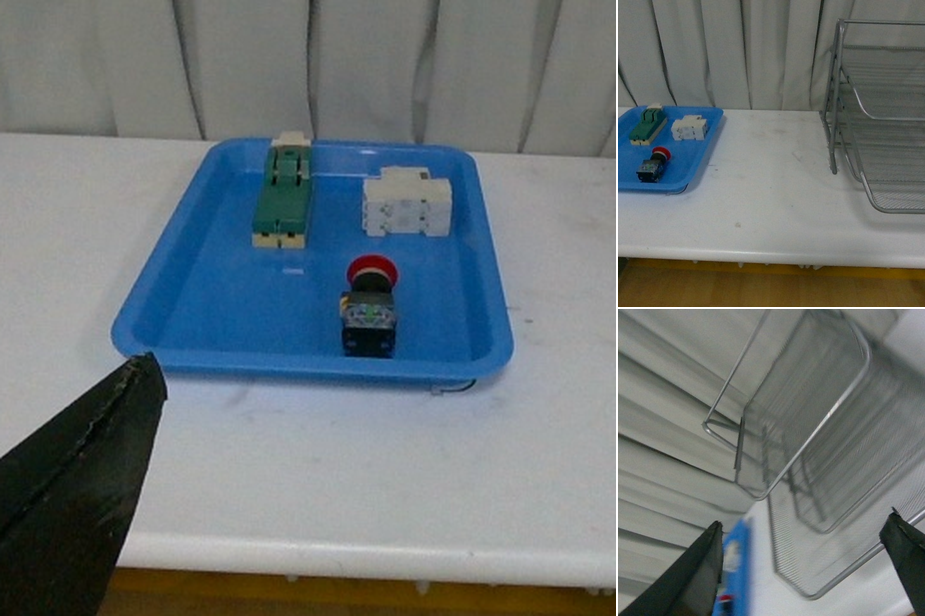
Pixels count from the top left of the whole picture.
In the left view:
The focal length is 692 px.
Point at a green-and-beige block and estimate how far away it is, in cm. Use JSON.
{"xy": [283, 190], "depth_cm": 60.9}
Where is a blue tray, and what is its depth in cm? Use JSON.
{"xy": [231, 292], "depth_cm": 53.5}
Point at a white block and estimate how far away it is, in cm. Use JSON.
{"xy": [408, 204], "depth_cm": 59.2}
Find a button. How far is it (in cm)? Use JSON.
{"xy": [371, 304], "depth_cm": 47.5}
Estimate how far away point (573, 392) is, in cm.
45.5
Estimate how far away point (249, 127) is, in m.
0.737
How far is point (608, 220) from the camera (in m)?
0.642
